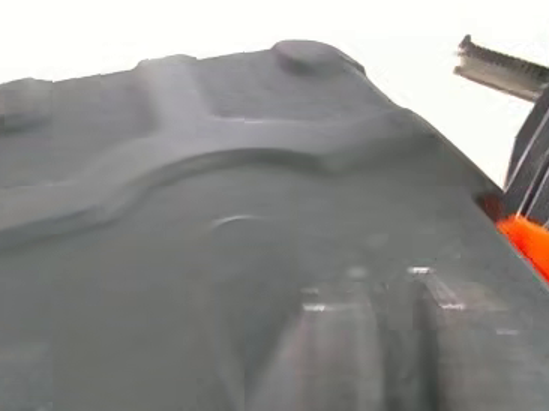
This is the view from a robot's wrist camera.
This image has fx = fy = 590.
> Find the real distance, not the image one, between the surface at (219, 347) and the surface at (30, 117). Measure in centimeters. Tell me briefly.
Around 11.2 centimeters.
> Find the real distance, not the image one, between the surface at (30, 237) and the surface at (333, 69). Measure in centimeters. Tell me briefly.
Around 11.8 centimeters.
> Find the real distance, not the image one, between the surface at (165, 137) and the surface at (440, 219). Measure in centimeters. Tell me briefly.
Around 8.7 centimeters.
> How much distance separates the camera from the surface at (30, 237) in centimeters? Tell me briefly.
16.3 centimeters from the camera.
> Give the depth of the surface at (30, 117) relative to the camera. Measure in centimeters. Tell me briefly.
I'd say 20.3 centimeters.
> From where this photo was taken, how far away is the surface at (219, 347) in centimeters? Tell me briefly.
Close to 13.5 centimeters.
